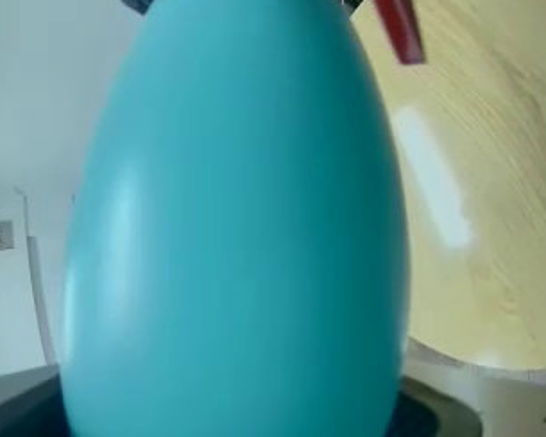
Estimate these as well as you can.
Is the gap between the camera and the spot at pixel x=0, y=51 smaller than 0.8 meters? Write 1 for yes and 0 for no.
0
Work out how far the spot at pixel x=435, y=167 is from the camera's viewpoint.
0.39 meters
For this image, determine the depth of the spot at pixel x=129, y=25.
1.86 meters
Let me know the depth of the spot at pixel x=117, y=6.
1.63 meters
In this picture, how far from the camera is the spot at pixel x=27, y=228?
3.37 meters
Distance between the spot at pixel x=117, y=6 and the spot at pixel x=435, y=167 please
2.56 meters
